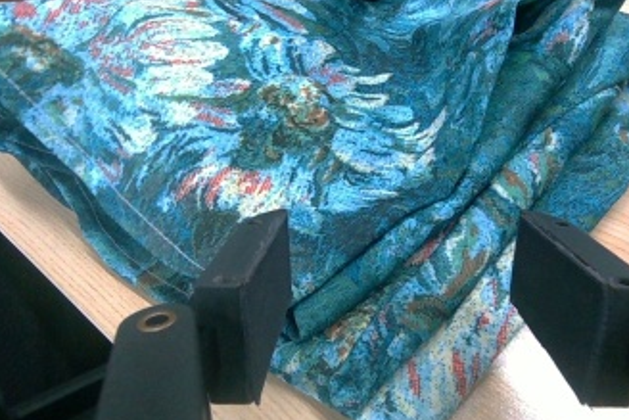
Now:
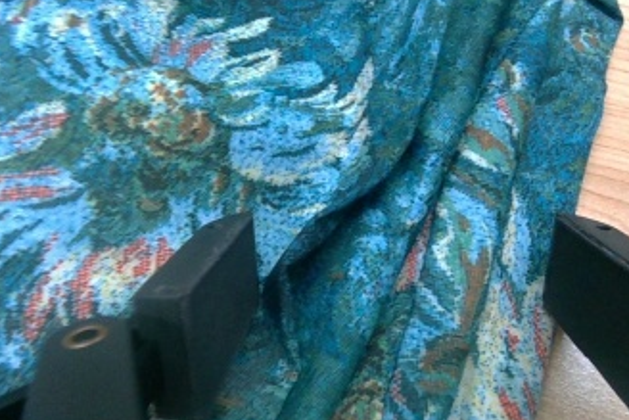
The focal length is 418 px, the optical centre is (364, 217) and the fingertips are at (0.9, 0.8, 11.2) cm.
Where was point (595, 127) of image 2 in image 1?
[614, 198]
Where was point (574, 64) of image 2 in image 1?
[615, 149]
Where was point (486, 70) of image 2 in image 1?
[531, 131]
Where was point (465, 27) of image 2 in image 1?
[516, 95]
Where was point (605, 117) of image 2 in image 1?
[625, 196]
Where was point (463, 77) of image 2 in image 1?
[504, 130]
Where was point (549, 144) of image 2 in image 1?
[569, 199]
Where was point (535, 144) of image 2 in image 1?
[558, 197]
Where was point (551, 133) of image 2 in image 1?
[575, 192]
